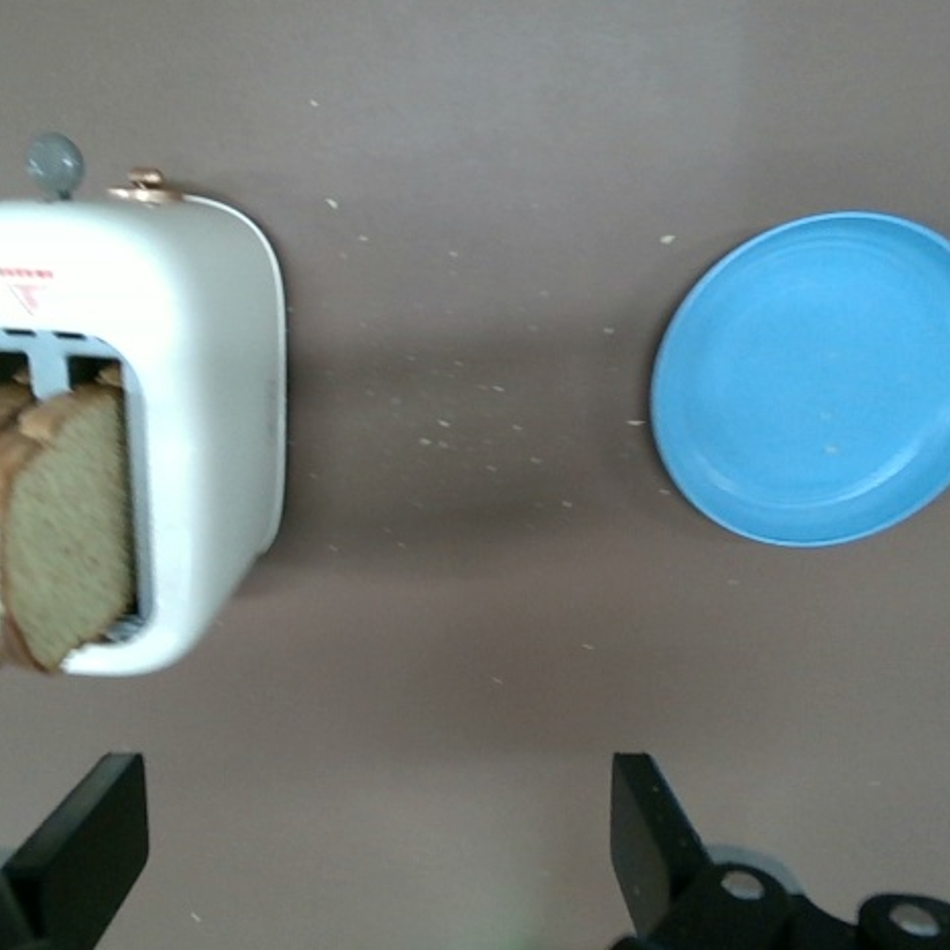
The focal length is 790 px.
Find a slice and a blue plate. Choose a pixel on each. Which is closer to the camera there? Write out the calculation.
Slice: at (47, 564), depth: about 31.3 cm
Blue plate: at (828, 379), depth: about 47.4 cm
Depths: 31.3 < 47.4
Closer: slice
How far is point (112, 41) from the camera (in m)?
0.44
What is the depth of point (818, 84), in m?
0.43
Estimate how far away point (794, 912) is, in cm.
9.9
